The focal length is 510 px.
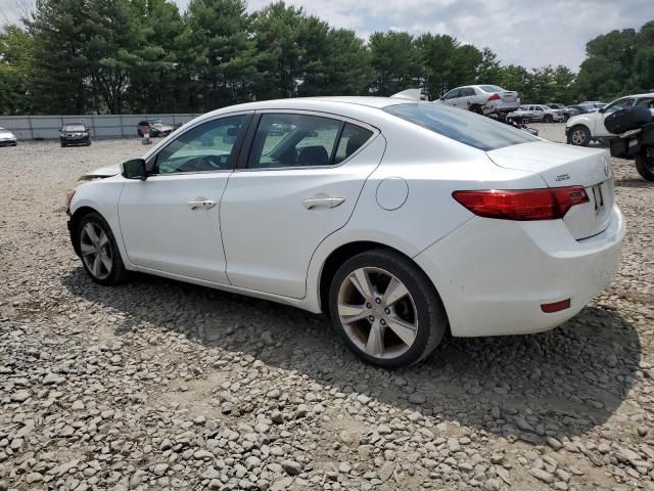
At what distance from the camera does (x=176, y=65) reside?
151ft

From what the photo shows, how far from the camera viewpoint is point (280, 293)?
343cm

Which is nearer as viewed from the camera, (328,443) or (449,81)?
(328,443)

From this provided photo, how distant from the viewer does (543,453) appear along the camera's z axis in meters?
2.39

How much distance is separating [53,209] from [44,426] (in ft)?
23.2

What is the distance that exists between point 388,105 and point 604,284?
1.68 m

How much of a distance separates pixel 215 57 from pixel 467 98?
1155 inches

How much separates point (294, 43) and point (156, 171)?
50.1m

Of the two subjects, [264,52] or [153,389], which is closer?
[153,389]

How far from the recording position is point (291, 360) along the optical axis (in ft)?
11.0

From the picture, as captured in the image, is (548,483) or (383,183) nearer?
(548,483)

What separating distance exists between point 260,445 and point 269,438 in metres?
0.07

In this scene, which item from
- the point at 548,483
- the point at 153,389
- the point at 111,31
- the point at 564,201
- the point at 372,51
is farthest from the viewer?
the point at 372,51

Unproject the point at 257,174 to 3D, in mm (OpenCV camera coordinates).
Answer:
(-476, -482, 3473)

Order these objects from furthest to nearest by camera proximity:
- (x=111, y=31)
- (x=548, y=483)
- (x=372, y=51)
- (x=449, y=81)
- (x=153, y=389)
(x=449, y=81) > (x=372, y=51) > (x=111, y=31) > (x=153, y=389) > (x=548, y=483)

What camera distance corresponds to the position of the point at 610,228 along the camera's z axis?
3000 mm

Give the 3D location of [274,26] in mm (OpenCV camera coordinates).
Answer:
(-5138, -21399, 49906)

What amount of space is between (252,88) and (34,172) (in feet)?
122

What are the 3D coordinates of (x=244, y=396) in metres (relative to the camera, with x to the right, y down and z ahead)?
(-0.48, 0.88, 2.97)

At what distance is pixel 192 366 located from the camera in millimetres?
3344

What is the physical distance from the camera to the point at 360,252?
3.08 m

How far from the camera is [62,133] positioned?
2880cm

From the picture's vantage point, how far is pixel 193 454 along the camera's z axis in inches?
98.3
